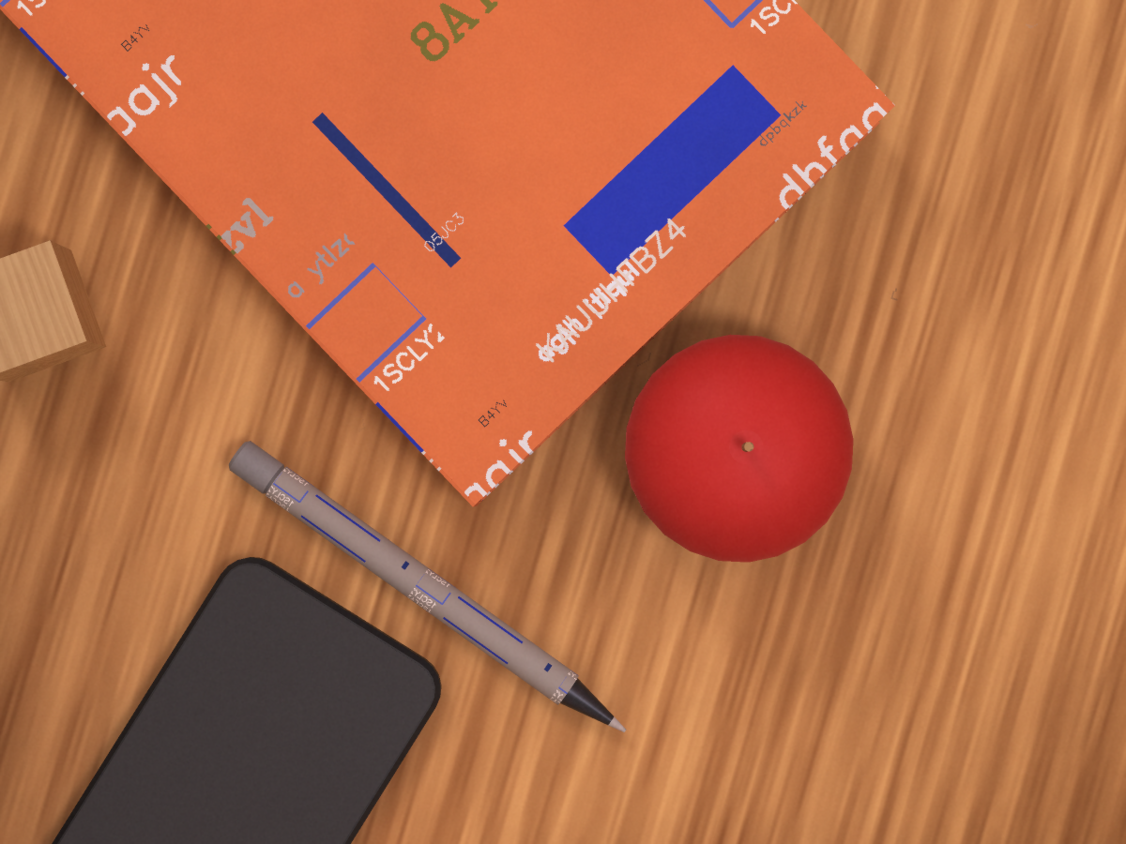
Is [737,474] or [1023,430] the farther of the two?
[1023,430]

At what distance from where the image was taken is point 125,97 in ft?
2.263

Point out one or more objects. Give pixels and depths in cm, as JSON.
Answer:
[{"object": "pen", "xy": [417, 581], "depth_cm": 71.1}]

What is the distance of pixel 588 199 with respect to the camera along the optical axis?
0.689m

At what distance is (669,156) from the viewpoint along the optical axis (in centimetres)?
68.9

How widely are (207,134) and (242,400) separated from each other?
8.1 cm

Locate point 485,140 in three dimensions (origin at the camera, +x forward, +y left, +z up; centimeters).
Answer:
(69.0, 2.1, 7.8)

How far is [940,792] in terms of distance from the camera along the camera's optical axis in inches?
28.34

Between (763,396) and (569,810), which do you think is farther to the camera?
(569,810)

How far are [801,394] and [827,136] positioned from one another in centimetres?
7.5

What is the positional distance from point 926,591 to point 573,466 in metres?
0.109

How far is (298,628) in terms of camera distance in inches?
28.06

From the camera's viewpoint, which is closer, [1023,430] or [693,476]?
[693,476]

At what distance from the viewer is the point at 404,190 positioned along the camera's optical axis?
0.689 m

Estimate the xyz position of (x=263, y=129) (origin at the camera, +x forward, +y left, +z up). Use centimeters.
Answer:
(69.0, 8.3, 8.1)

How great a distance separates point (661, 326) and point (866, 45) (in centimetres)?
11.0

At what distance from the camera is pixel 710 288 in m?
0.723

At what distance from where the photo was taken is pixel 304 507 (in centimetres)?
71.2
